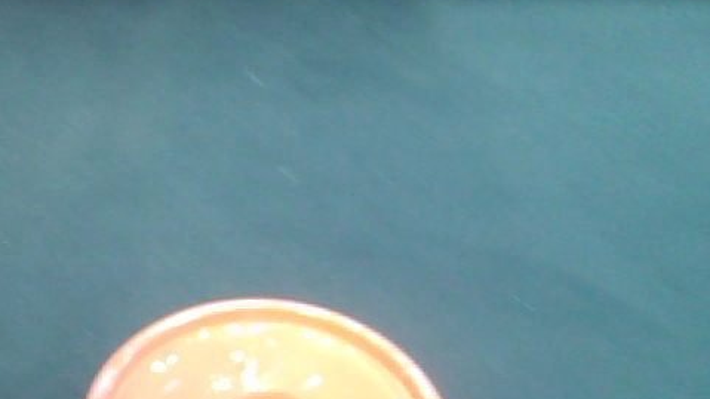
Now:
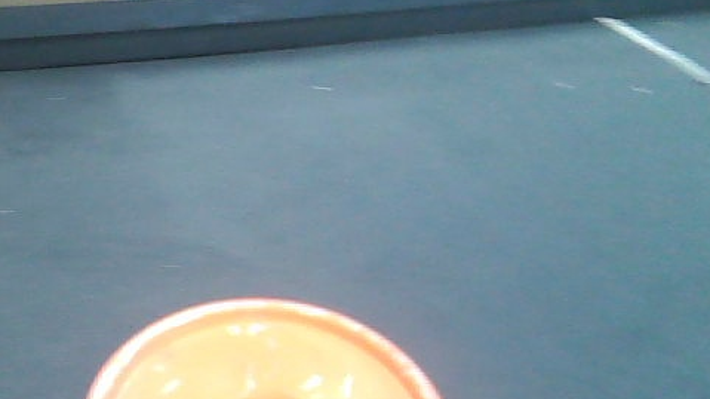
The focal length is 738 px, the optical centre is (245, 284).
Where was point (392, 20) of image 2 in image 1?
out of view
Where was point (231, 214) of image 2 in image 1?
[602, 228]
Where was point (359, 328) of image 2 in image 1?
moved
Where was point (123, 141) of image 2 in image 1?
[443, 91]
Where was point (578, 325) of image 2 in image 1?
out of view
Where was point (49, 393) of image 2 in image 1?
out of view
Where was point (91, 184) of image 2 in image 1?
[400, 151]
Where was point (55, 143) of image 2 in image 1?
[353, 82]
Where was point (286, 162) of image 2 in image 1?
[679, 155]
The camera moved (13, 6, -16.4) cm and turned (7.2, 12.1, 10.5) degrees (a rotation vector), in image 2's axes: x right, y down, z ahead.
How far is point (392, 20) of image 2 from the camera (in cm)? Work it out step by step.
Match in image 1: out of view, so can't triangulate
Depth by eye ≈ 96.3 cm
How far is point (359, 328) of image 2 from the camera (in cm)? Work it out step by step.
Match in image 1: it moved, so can't triangulate
Depth by eye ≈ 11.1 cm
